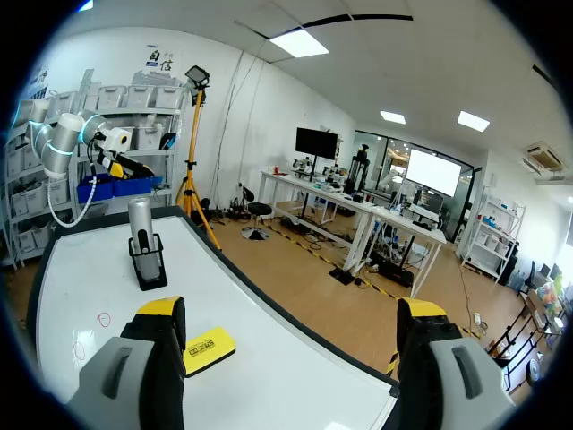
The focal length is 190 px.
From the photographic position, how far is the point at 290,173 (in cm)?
383.2

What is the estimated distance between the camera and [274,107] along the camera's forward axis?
291.6 centimetres

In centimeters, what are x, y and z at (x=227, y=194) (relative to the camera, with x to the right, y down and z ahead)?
(-101.0, -39.1, 287.5)

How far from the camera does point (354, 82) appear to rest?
2.67m

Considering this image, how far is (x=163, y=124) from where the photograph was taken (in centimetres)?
154.2

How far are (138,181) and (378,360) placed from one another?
2472 mm

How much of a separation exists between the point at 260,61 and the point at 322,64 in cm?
102.3

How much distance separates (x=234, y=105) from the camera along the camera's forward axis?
2.35 metres

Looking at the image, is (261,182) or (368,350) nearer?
(368,350)

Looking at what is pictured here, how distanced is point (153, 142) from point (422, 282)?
2.89 meters

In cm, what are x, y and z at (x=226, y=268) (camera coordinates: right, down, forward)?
(-17.1, 12.8, 46.2)

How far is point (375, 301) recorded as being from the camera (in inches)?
60.48

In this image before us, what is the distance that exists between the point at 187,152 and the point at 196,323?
2.44 metres

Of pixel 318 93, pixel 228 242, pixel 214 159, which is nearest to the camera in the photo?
pixel 228 242

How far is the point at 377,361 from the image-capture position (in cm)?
91.4

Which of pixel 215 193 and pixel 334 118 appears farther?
pixel 334 118

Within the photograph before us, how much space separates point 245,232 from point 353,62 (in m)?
2.97

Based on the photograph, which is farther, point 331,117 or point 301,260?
point 331,117

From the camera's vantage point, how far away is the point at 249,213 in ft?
9.45

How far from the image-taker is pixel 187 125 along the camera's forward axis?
77.63 inches

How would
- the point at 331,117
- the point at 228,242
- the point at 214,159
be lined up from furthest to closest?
1. the point at 331,117
2. the point at 214,159
3. the point at 228,242

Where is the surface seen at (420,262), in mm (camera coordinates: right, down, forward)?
(1831, 605, 2177)

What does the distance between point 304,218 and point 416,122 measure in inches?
145.15
